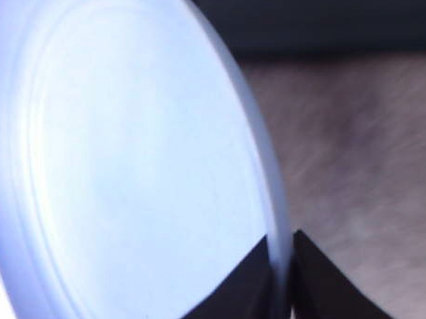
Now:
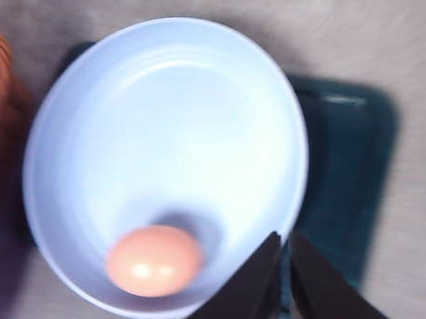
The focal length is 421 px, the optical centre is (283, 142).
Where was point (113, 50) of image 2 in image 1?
out of view
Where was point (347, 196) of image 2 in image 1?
out of view
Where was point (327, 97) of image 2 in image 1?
out of view
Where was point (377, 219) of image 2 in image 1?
out of view
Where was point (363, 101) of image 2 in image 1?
out of view
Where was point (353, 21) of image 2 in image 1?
out of view
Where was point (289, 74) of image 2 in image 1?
out of view
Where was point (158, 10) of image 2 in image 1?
out of view
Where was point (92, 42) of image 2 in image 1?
out of view
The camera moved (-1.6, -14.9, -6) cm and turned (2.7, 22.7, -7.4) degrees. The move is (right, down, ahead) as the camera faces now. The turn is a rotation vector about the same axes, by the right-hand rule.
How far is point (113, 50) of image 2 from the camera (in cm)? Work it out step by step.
In image 1: out of view, so can't triangulate
Depth ≈ 30.3 cm
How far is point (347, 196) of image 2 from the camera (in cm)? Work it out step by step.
In image 1: out of view, so can't triangulate
Depth ≈ 27.9 cm
